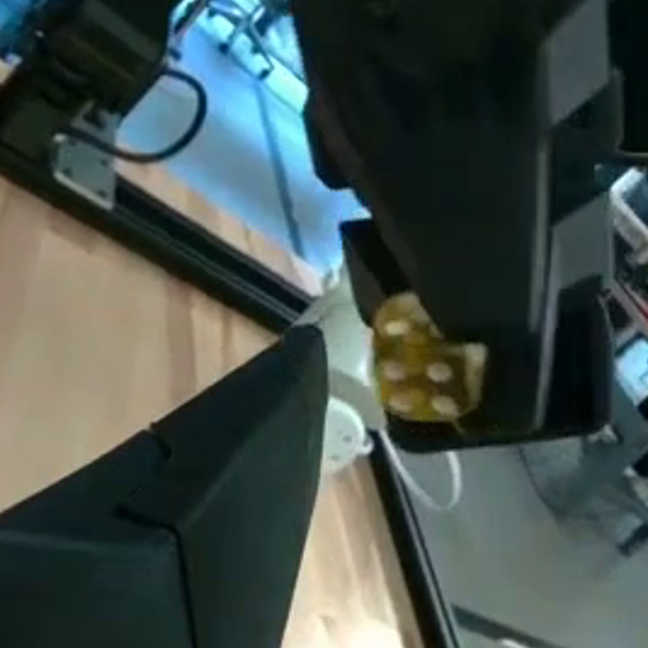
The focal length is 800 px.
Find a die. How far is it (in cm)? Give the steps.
Location: (425, 370)
Edge pixels: (374, 359), (486, 359)
Size in pixels = 486 - 374 = 112 px
Real size: about 1.5 cm
Depth = focal length * real size / size in pixels = 800 * 1.5 / 112 = 10.7 cm
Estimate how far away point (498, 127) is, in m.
0.125
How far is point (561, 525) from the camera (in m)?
3.426
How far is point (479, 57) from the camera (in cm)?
13.8
